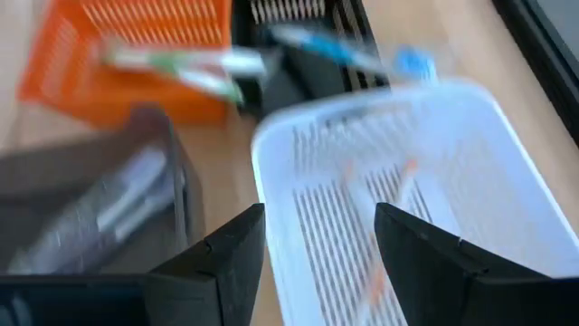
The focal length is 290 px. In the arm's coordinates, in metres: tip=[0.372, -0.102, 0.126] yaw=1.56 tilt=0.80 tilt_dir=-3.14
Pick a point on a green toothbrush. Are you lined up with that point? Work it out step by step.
Green toothbrush: at (181, 62)
Spot straight below the gripper: (306, 257)
Error right in the picture ≈ -0.095 m
Error up in the picture ≈ 0.132 m
Picture right, in the arm's axes = (cos(yaw), sin(yaw)) = (cos(1.56), sin(1.56)) = (0.011, 1.000)
Picture up, in the arm's axes = (-sin(yaw), cos(yaw)) = (-1.000, 0.011)
Move = error right × picture right + error up × picture up = -0.095 × (0.011, 1.000) + 0.132 × (-1.000, 0.011) = (-0.133, -0.094) m
Target = tip + move = (0.372, -0.102) + (-0.133, -0.094) = (0.239, -0.196) m
Distance to move = √((-0.133)² + (-0.094)²) = 0.163 m
Lined up (within 0.02 m)? 0.163 ≥ 0.02, so no
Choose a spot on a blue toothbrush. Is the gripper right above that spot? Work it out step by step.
Blue toothbrush: at (344, 50)
Spot straight below the gripper: (306, 257)
Error right in the picture ≈ 0.028 m
Error up in the picture ≈ 0.144 m
Picture right, in the arm's axes = (cos(yaw), sin(yaw)) = (cos(1.56), sin(1.56)) = (0.011, 1.000)
Picture up, in the arm's axes = (-sin(yaw), cos(yaw)) = (-1.000, 0.011)
Move = error right × picture right + error up × picture up = 0.028 × (0.011, 1.000) + 0.144 × (-1.000, 0.011) = (-0.144, 0.030) m
Target = tip + move = (0.372, -0.102) + (-0.144, 0.030) = (0.228, -0.072) m
Distance to move = √((-0.144)² + 0.030²) = 0.147 m
Lined up (within 0.02 m)? 0.147 ≥ 0.02, so no
